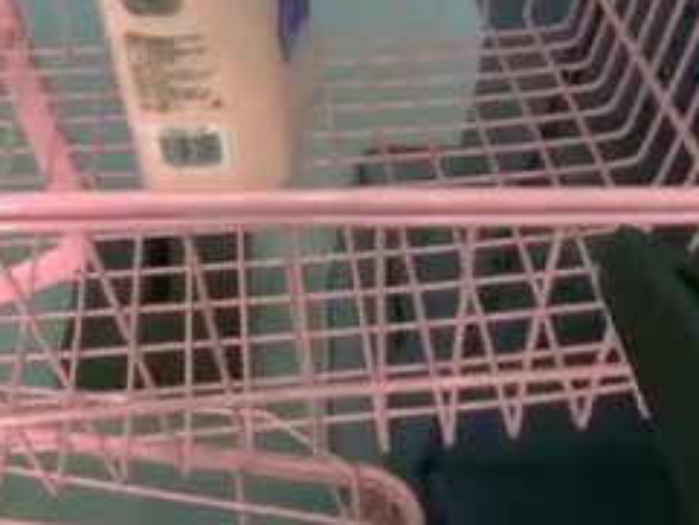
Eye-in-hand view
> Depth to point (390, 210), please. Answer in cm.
26.4 centimetres
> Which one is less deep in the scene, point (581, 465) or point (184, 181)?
Point (184, 181)
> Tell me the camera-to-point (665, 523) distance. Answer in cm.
89.6 centimetres
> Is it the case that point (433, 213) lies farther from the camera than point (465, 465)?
Nope
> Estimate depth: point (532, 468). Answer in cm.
90.8 centimetres
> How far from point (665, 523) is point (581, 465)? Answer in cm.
8.2 centimetres
